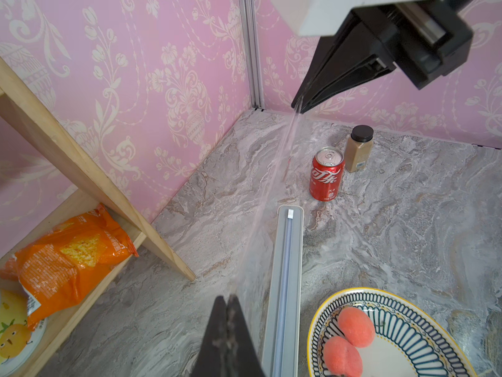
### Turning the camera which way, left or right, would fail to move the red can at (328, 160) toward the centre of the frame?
left

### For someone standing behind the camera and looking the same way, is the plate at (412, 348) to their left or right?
right

